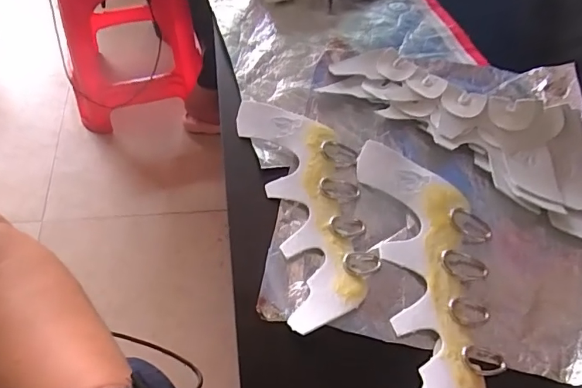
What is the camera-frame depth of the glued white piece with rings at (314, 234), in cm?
36.4
